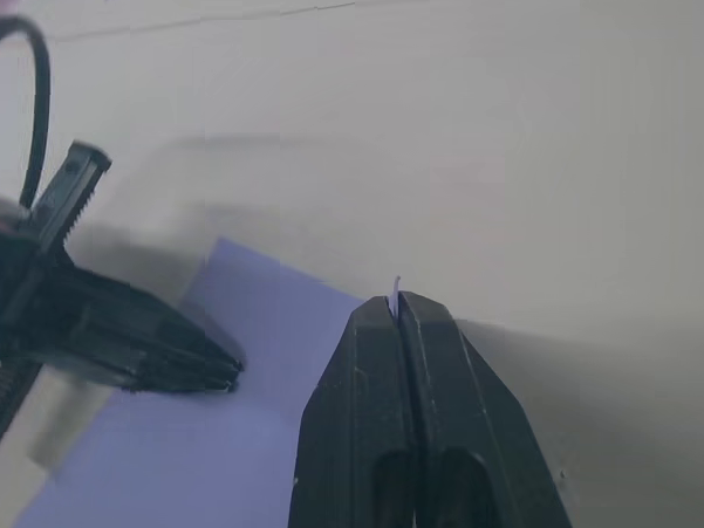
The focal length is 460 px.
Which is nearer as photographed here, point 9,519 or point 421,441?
point 421,441

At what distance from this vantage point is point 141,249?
0.187 metres

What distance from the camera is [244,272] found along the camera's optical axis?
6.25 inches

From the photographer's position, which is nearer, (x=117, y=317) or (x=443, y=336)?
(x=443, y=336)

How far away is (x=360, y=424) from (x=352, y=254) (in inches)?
3.35

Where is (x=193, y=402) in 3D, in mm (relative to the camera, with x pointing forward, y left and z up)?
(146, 50, -44)

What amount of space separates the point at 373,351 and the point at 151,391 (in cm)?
9.8

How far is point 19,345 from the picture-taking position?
138 mm

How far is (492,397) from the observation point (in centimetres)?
6.6

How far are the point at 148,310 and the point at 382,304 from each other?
0.089 m

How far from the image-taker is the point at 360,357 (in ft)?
0.232

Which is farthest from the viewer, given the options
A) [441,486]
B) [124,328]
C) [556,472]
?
[124,328]

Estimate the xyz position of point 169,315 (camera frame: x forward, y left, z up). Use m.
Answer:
(0.141, 0.056, -0.016)

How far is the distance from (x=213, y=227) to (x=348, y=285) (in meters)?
0.070

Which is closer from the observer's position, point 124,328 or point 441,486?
point 441,486

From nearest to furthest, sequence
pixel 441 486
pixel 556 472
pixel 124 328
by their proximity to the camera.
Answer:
pixel 441 486, pixel 556 472, pixel 124 328

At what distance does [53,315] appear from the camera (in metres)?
0.142

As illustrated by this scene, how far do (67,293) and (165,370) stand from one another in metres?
0.042

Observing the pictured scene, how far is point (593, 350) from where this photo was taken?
9.9 centimetres

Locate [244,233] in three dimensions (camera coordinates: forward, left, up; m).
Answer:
(0.169, 0.040, 0.011)

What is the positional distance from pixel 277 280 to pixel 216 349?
29 mm

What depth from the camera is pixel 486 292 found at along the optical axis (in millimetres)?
116

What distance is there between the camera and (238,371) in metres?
0.140
